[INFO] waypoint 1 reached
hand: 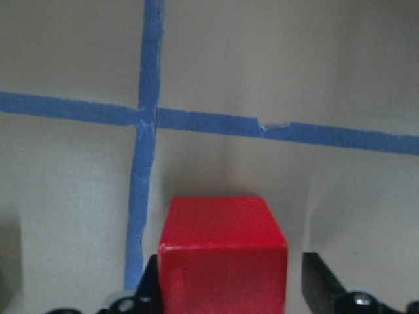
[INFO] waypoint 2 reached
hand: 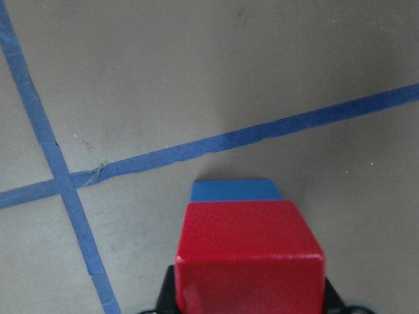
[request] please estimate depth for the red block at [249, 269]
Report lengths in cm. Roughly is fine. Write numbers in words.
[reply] eleven centimetres
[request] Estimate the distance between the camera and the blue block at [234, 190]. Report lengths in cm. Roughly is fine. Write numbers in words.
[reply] nineteen centimetres
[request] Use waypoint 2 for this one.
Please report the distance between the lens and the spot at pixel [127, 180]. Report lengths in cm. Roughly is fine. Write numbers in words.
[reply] twenty-one centimetres
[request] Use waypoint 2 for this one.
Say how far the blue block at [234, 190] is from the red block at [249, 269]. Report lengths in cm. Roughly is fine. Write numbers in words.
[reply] eight centimetres
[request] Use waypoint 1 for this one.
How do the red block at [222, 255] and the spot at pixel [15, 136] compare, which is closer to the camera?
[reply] the red block at [222, 255]
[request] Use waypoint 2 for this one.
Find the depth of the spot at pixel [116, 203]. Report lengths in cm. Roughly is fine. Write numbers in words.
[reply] twenty-one centimetres
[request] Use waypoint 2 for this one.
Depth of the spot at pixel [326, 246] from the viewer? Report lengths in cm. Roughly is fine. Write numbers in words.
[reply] twenty-two centimetres
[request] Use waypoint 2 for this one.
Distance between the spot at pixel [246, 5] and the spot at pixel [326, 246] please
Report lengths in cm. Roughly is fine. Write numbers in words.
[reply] sixteen centimetres
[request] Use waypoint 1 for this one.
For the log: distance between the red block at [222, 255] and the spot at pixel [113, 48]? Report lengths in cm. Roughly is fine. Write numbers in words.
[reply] eleven centimetres
